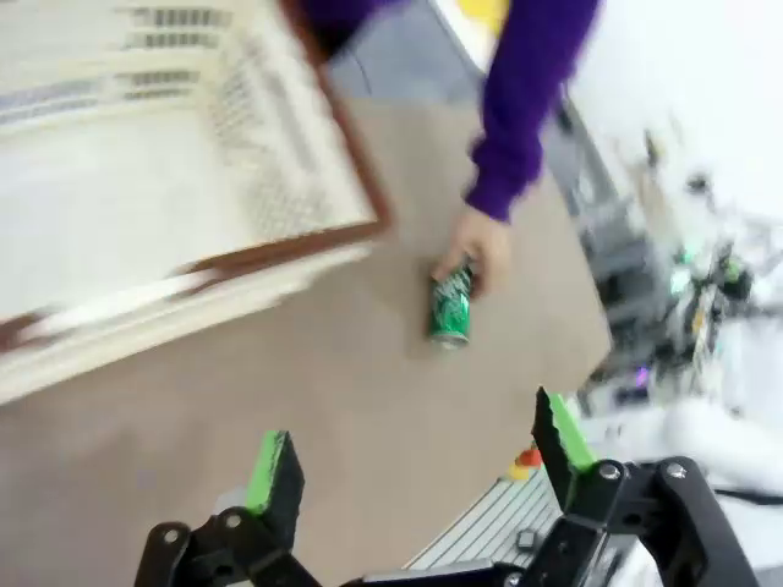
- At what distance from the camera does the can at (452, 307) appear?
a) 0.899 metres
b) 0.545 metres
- b
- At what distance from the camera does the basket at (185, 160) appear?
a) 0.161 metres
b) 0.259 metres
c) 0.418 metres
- c
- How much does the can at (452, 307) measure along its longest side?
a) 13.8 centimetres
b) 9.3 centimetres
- b
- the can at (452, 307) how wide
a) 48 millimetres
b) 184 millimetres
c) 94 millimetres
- a
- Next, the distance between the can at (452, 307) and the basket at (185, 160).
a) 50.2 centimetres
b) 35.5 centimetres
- b
